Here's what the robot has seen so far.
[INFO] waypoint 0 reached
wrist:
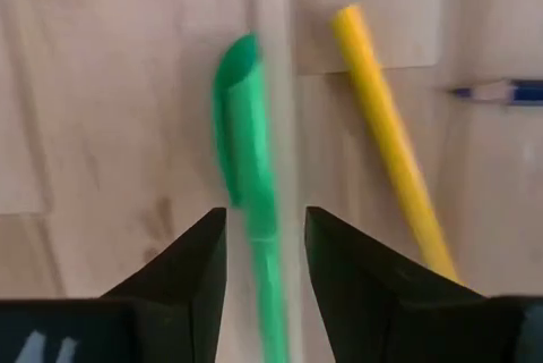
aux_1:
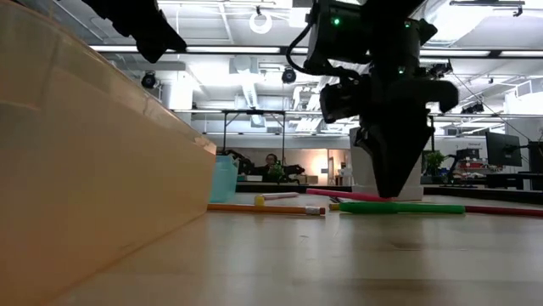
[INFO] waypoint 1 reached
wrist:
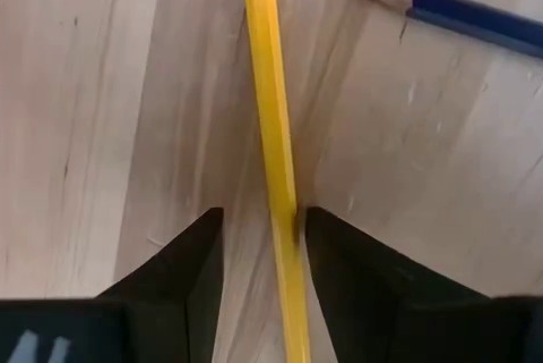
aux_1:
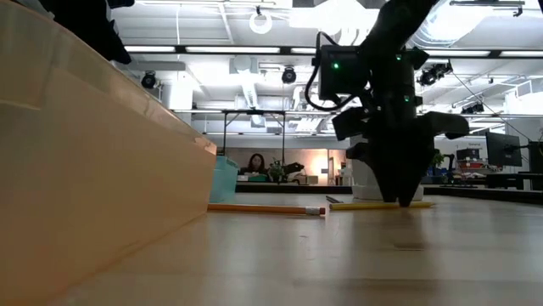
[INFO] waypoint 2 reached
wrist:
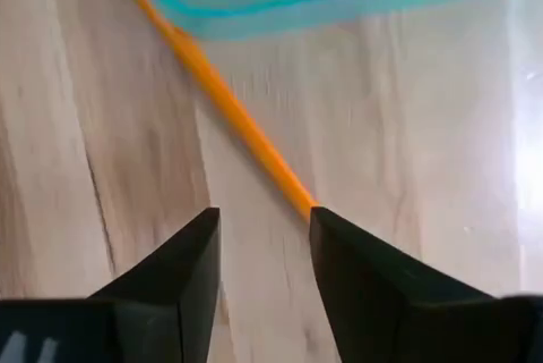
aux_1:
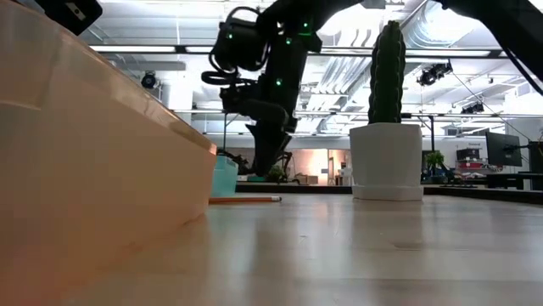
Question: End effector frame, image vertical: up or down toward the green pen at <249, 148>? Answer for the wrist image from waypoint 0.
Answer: Up

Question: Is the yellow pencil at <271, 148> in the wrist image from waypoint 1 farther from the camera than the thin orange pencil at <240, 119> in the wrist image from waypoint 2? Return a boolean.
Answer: False

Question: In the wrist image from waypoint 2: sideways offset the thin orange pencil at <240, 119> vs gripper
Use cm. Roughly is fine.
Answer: Left by 1 cm

